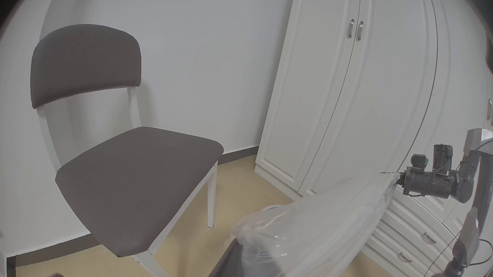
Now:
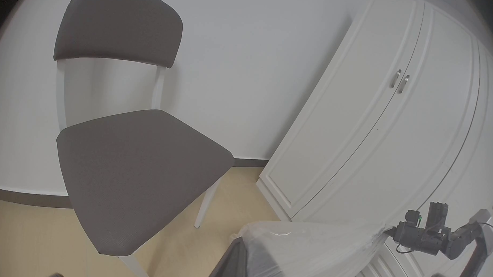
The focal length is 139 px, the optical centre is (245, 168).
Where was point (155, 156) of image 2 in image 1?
[148, 163]
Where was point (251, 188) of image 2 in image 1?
[252, 176]
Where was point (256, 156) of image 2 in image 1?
[246, 145]
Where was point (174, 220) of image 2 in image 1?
[188, 227]
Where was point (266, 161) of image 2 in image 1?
[257, 147]
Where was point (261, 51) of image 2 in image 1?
[218, 45]
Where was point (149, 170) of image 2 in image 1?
[146, 175]
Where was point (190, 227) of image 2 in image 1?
[205, 229]
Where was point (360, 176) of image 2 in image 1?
[347, 129]
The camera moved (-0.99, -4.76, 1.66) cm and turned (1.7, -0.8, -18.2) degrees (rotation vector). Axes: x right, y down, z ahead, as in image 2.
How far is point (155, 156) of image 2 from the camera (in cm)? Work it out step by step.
Match in image 1: (148, 163)
Lens distortion: too large to triangulate
Estimated depth ≈ 27.4 cm
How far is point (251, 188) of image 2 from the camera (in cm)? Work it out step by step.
Match in image 1: (252, 176)
Lens distortion: small
With the camera's turn undone = (252, 176) rotated by (-1.7, 0.8, 18.2) degrees = (250, 182)
Parallax in y = 182 − 188 = -6 px, too small to triangulate
Estimated depth ≈ 105.1 cm
